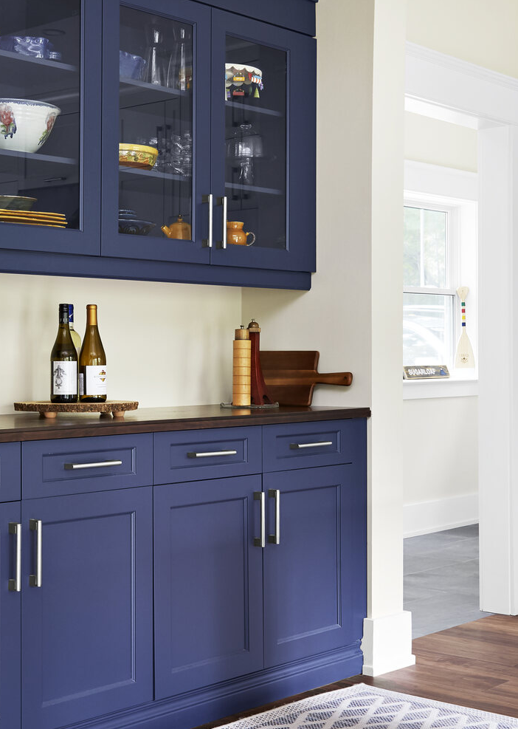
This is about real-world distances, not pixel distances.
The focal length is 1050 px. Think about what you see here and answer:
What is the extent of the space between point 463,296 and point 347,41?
376 cm

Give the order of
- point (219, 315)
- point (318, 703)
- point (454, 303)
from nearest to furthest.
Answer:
point (318, 703) < point (219, 315) < point (454, 303)

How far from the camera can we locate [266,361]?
3.99 meters

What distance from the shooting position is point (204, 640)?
3.20 meters

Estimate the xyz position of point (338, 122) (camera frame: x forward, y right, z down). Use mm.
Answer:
(3844, 289, -883)

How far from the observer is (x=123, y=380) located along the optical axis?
12.0 feet

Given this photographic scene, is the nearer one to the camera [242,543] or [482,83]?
[242,543]

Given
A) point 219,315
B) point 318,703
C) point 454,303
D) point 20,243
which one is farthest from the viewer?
point 454,303

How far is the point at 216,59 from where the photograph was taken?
3511 millimetres

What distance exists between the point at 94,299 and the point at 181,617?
1100 mm

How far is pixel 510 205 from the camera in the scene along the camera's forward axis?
15.9ft

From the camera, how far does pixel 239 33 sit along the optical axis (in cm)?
359

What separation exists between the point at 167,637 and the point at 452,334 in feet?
15.4

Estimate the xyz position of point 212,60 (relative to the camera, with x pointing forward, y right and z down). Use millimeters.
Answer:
(3499, -157, -1012)

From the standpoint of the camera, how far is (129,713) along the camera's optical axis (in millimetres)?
2987

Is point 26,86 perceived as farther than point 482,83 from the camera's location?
No

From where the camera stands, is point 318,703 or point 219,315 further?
point 219,315

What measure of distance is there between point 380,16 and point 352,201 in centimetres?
67

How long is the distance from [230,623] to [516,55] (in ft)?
9.87

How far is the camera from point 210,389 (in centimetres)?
401

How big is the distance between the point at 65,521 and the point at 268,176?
1531mm

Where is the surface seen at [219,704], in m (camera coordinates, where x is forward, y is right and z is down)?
(3.26, -0.12, 1.04)

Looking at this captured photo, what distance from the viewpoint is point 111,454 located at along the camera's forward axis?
9.59 feet
